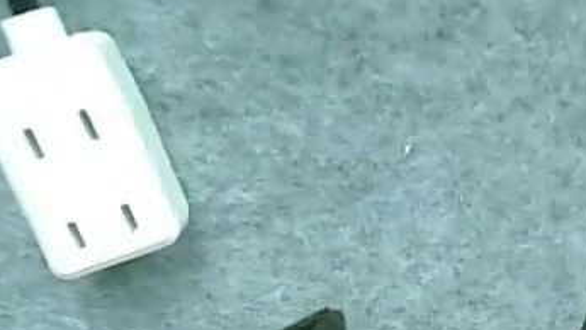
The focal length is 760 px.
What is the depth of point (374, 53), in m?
0.183
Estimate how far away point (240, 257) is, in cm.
19.2
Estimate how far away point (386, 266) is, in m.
0.198
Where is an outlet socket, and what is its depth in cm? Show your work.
Location: (78, 148)
Edge pixels: (22, 16), (126, 260)
Apparent size = sqrt((126 - 22)**2 + (260 - 16)**2) = 265 px
Actual size ~ 5.7 cm
Distance from the camera = focal length * actual size / apparent size = 760 * 5.7 / 265 = 16.3 cm
